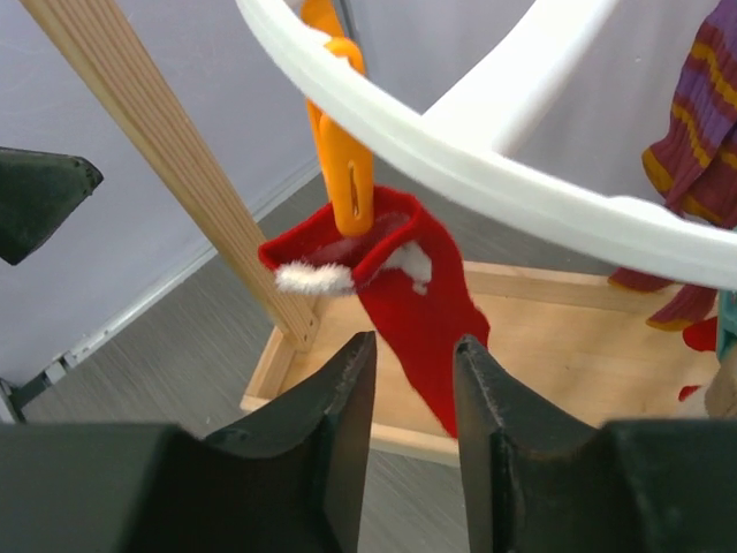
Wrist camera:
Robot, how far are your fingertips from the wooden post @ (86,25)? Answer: 30.0 cm
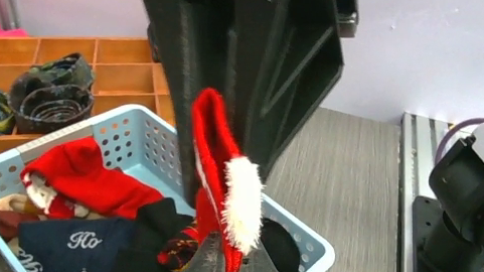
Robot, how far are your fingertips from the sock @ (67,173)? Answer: 32.5 cm
